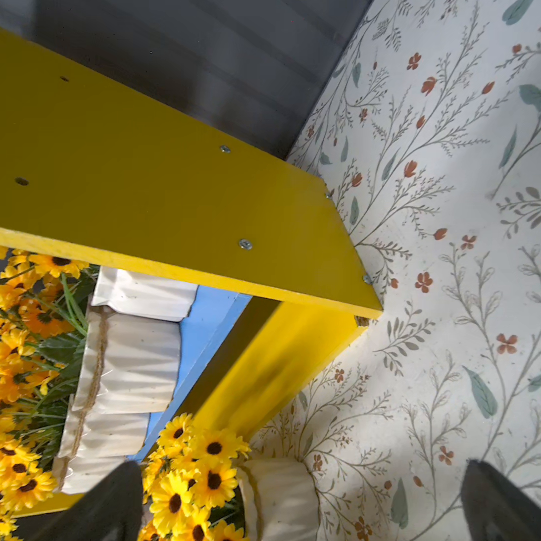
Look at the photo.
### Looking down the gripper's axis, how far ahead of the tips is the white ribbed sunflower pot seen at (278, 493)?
147 mm

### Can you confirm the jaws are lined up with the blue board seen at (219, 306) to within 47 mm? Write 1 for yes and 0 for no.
0

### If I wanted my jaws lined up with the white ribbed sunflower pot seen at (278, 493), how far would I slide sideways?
31 mm to the left

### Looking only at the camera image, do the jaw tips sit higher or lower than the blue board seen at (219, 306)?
lower

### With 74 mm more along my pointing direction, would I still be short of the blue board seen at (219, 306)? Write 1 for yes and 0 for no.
1

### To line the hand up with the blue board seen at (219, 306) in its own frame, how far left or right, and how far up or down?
73 mm to the left; 41 mm down

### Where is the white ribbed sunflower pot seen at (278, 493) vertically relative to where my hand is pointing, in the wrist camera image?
223 mm down

